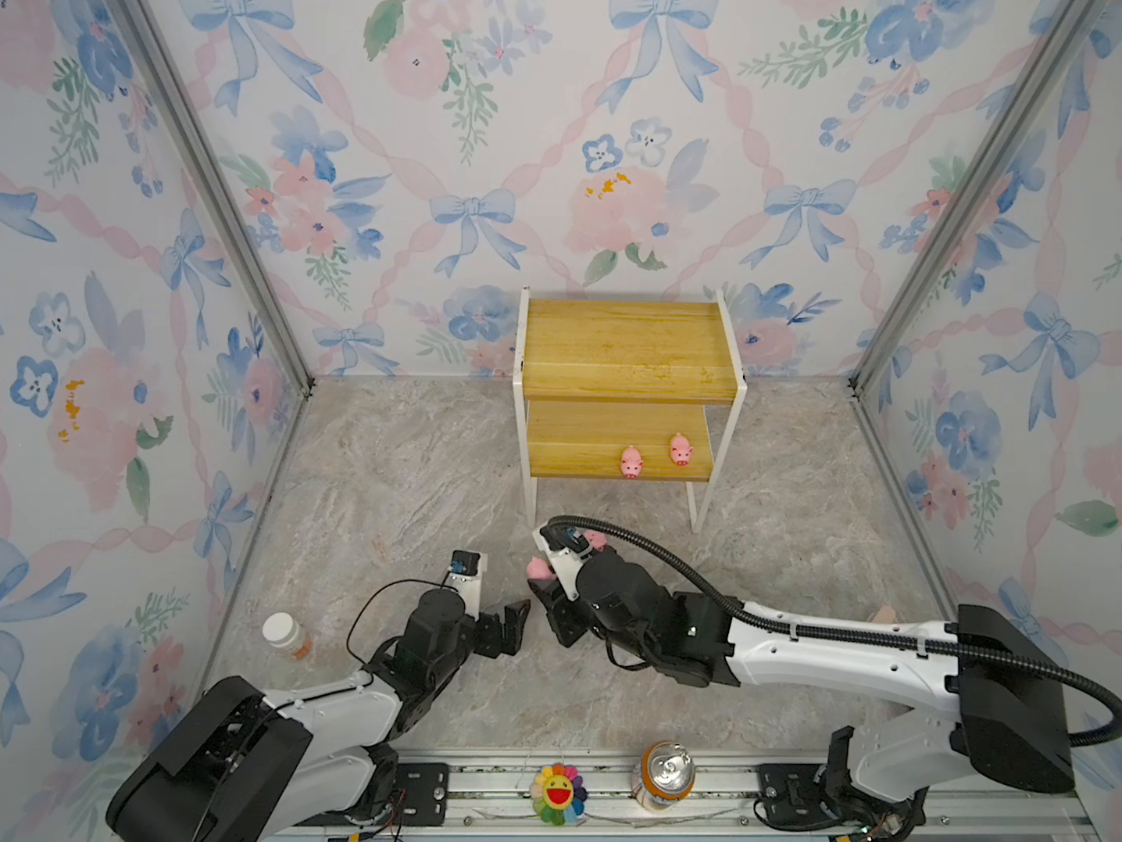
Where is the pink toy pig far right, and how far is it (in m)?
(681, 447), 0.884 m
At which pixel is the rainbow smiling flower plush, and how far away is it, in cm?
(559, 793), 75.3 cm
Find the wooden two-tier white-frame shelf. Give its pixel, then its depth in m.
(611, 389), 0.759 m
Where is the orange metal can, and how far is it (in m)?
(665, 776), 0.673 m
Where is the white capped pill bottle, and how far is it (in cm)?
(282, 629), 81.9 cm
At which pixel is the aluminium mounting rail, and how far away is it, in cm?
(512, 814), 74.7 cm
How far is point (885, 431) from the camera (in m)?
1.182
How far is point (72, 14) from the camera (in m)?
0.661
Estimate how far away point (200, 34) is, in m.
0.773
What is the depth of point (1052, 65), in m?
0.769
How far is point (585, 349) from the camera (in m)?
0.806
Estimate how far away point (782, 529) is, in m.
1.004
